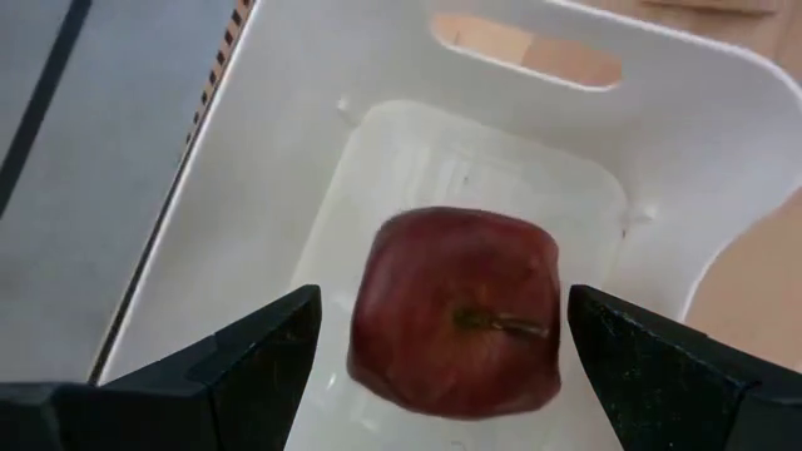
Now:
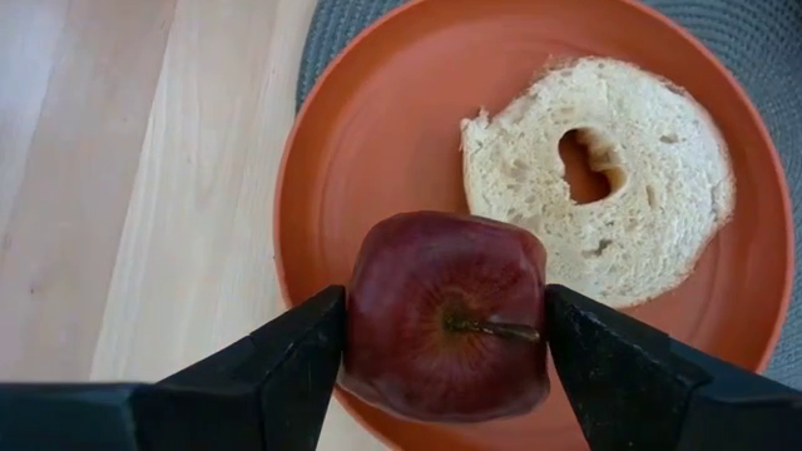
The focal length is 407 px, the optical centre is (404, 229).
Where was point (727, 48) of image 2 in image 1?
out of view
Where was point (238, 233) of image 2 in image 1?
out of view
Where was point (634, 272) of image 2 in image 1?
out of view
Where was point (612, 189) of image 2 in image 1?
out of view
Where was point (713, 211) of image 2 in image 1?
out of view
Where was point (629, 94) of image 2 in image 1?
out of view
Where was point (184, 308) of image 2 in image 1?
out of view
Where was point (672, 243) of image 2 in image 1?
out of view
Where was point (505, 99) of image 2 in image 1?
out of view
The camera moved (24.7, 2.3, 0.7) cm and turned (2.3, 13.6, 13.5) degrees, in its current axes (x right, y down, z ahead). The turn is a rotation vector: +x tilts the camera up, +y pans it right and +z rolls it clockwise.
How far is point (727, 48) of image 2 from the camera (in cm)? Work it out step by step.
Match in image 1: out of view, so can't triangulate
Depth by eye ≈ 20.2 cm
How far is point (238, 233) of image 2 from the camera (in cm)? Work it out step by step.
Match in image 1: out of view, so can't triangulate
Depth by eye ≈ 18.0 cm
